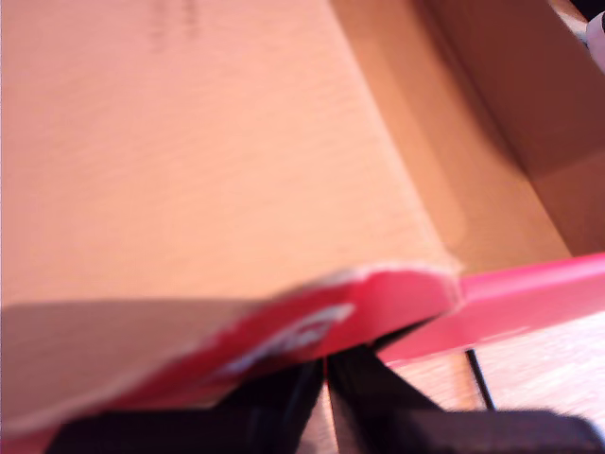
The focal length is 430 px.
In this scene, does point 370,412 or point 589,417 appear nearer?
point 370,412

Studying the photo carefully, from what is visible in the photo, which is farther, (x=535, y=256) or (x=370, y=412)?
(x=535, y=256)

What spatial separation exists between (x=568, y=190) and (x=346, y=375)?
219 millimetres

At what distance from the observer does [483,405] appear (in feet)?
0.72

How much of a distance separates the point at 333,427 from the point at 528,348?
132 millimetres

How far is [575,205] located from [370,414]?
229mm

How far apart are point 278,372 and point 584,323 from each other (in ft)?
0.84

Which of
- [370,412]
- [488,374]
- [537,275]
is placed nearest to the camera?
[370,412]

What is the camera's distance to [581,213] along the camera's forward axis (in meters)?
0.24

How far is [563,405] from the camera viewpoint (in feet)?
0.77

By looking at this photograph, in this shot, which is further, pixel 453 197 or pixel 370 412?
pixel 453 197

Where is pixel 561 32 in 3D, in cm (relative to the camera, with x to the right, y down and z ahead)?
(13.7, -11.3, 23.8)

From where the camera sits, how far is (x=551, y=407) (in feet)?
0.76

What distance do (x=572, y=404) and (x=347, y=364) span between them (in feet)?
0.68

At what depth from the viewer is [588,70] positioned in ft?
0.75

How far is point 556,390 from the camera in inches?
9.41

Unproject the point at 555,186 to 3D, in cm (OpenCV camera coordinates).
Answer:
(14.5, -2.9, 25.7)

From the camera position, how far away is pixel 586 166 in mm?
237

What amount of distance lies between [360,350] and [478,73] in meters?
0.26

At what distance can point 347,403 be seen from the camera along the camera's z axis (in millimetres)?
90

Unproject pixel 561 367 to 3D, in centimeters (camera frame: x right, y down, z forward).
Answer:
(14.4, 7.6, 24.9)

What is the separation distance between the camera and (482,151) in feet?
0.92

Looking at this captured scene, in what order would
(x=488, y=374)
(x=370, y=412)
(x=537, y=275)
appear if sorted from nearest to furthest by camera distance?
1. (x=370, y=412)
2. (x=537, y=275)
3. (x=488, y=374)
